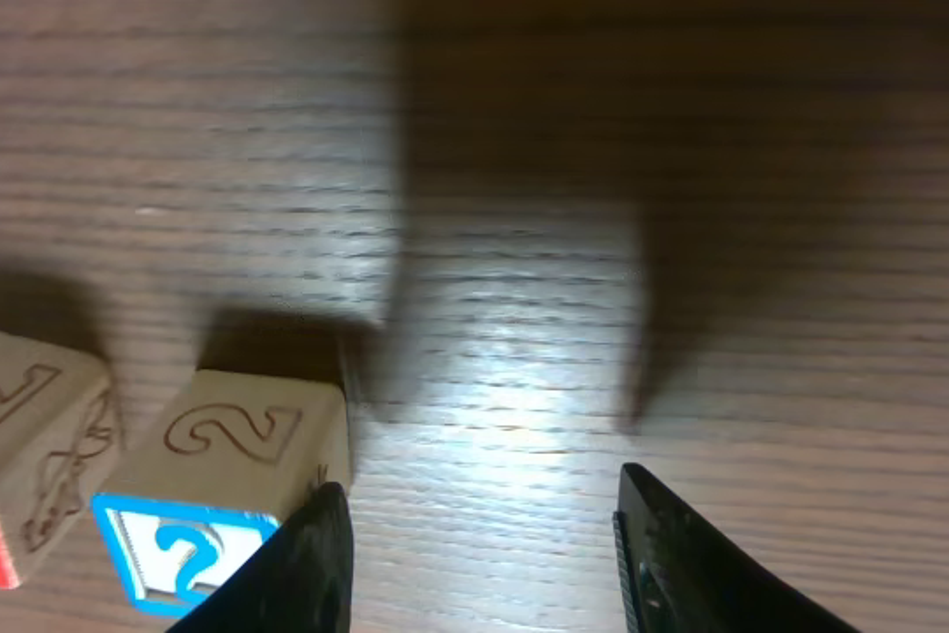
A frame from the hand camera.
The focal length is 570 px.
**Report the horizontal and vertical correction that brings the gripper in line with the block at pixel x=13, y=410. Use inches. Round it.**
left by 3 in, up by 1 in

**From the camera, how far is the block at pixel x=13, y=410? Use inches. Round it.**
roughly 4 in

